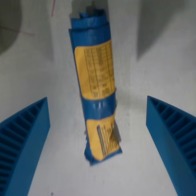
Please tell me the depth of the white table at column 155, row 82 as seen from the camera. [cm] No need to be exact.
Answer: ~25 centimeters
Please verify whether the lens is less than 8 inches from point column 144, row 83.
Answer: nope
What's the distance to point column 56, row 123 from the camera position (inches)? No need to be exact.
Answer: ~11 inches
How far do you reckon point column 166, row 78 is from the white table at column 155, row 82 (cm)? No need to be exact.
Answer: ~1 centimeter
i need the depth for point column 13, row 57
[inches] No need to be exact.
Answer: ~10 inches
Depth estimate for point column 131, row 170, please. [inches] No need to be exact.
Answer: ~12 inches
